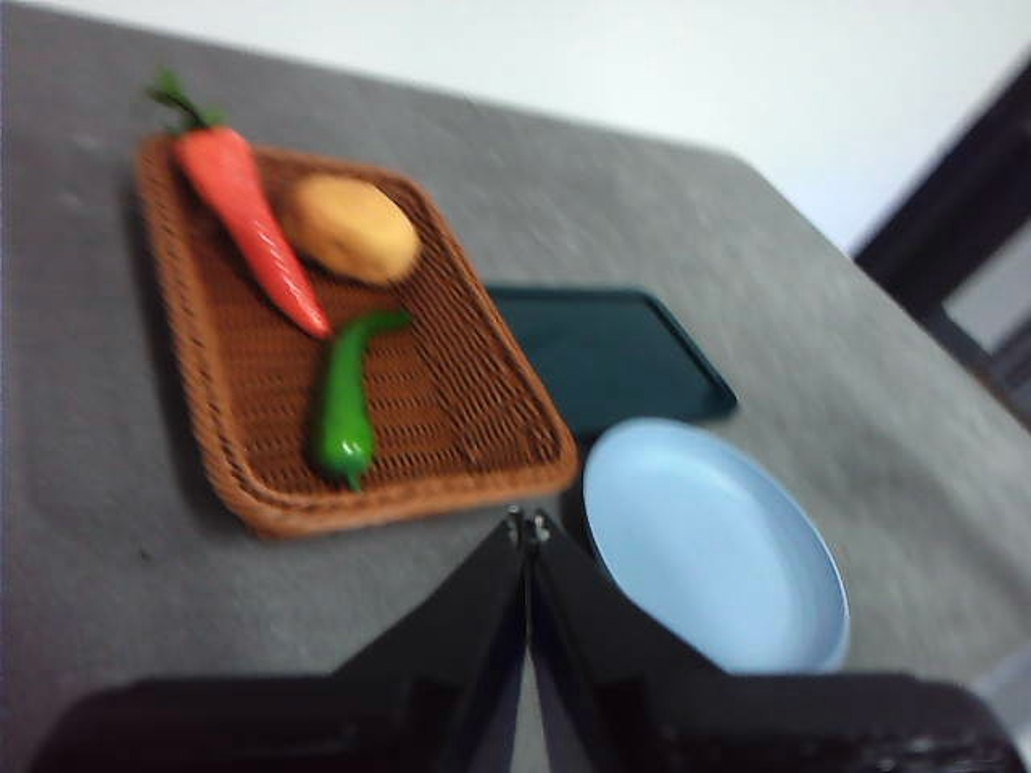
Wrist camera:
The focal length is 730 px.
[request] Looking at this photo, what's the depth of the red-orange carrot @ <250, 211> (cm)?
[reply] Close to 43.2 cm.
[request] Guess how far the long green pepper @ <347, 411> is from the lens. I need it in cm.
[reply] 38.5 cm or so.
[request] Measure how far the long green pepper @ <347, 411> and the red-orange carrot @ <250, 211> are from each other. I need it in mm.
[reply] Close to 143 mm.
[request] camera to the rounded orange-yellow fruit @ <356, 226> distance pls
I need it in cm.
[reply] That's 46.8 cm.
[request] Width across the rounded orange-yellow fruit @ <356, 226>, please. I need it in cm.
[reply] 6.3 cm
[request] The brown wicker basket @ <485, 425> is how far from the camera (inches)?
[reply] Its depth is about 17.5 in.
